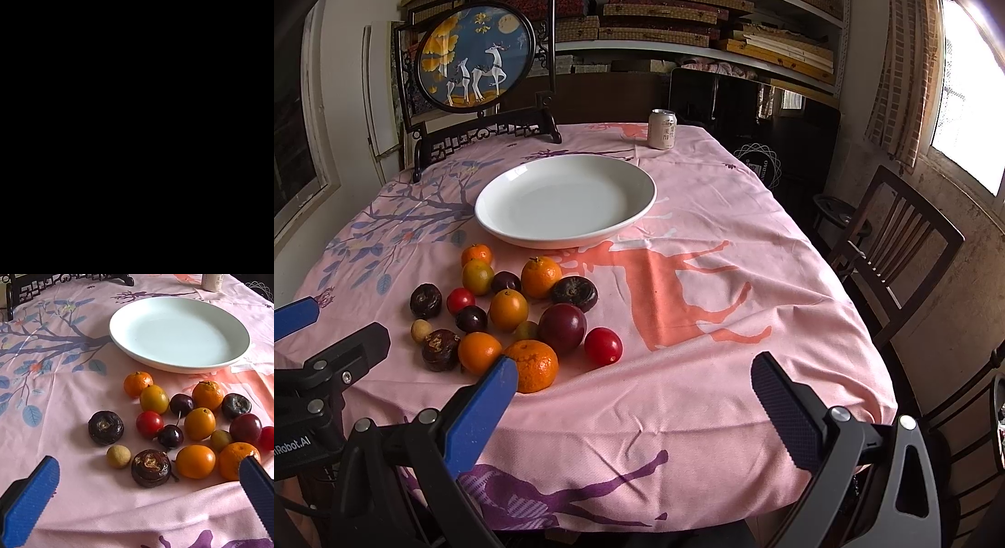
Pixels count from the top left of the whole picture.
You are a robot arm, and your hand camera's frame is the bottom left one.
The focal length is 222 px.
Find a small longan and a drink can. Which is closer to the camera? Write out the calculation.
Small longan: at (118, 456), depth ≈ 21.6 cm
Drink can: at (212, 276), depth ≈ 57.7 cm
Depths: 21.6 < 57.7
Closer to the camera: small longan
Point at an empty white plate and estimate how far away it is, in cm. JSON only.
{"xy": [238, 335], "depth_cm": 38.3}
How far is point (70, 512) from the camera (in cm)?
18.2
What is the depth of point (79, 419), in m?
0.268
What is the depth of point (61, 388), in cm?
30.5
